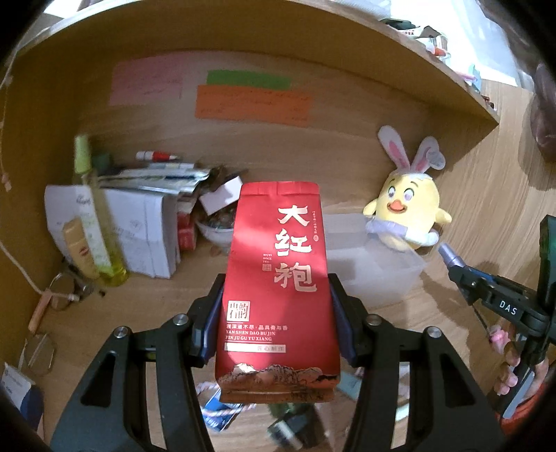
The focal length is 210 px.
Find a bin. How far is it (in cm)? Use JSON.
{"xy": [389, 278], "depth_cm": 24.7}
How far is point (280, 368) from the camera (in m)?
0.073
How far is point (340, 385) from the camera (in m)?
0.172
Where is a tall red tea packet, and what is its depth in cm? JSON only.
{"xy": [276, 288], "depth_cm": 9.9}
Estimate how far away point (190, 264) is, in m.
0.323
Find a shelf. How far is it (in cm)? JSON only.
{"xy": [312, 52], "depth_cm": 25.3}
